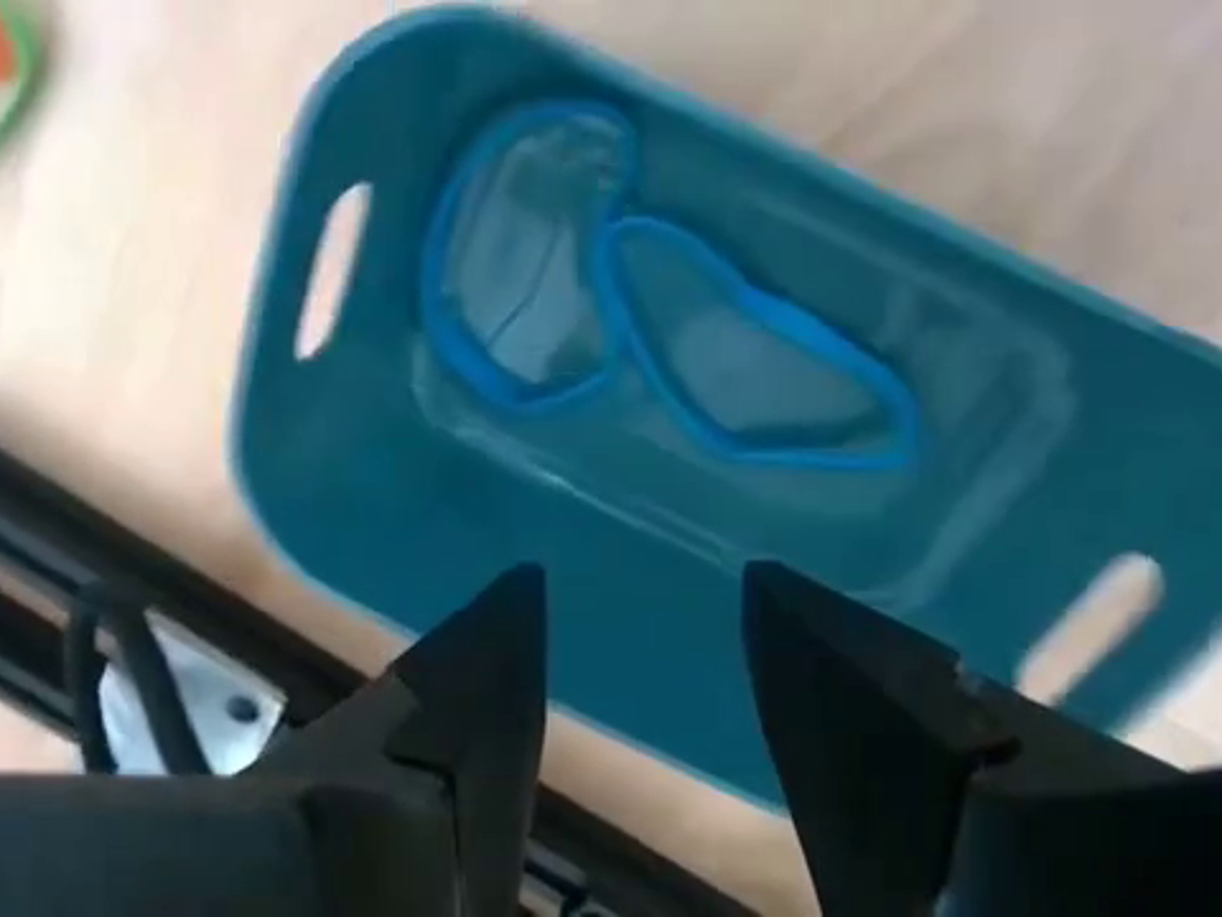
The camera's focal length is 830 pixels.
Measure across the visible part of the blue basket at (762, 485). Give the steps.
Physical size ~ 15.5 cm
Opposite edges: (270, 237), (1181, 668)
Apparent size = sqrt((1181 - 270)**2 + (668 - 237)**2) = 1008 px
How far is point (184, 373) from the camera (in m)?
0.213
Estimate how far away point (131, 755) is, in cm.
23.2
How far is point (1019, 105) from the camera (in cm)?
14.9
